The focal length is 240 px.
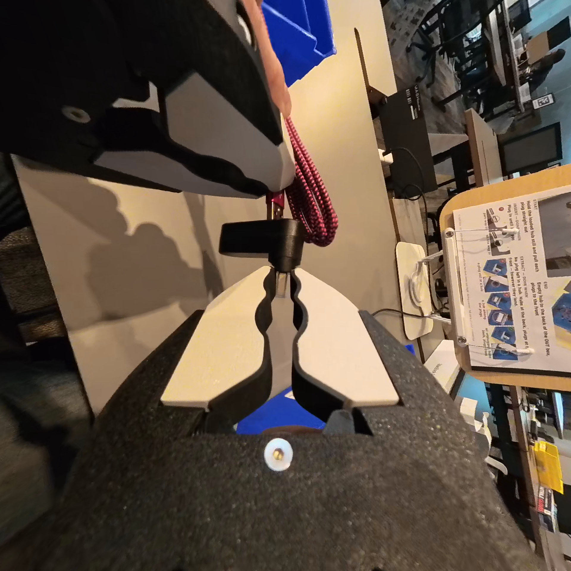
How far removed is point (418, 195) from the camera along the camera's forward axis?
60.3 cm

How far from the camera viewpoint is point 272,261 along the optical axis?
133 millimetres

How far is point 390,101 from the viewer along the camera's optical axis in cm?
59.6

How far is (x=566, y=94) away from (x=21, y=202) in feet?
23.139

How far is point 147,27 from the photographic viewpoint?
0.049 metres

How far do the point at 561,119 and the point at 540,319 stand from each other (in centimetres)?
654.5

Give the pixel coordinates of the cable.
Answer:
(312,197)

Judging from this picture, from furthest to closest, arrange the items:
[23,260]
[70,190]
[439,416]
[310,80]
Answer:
[23,260] → [310,80] → [70,190] → [439,416]

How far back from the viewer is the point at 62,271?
184 millimetres

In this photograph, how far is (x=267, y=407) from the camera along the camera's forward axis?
0.898ft

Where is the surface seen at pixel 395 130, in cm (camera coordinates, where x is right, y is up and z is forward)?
(27.6, 39.0, 60.1)

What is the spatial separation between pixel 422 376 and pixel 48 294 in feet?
3.309

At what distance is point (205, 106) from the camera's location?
0.072 meters

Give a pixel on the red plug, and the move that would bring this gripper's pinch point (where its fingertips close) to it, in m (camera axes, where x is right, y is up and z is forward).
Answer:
(275, 200), offset (-0.004, 0.042, -0.003)

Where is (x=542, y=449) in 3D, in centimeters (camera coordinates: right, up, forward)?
(174.7, -111.3, 162.8)

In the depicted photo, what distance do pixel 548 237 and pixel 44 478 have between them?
745 millimetres

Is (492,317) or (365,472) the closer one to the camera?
(365,472)

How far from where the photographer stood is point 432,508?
4.3 cm

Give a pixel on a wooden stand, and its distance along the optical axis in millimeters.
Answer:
(451, 209), 445 millimeters

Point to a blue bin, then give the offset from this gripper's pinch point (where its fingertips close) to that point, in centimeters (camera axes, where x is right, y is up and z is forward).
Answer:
(296, 40), offset (1.4, 24.4, 10.3)

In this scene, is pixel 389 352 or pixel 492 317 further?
pixel 492 317
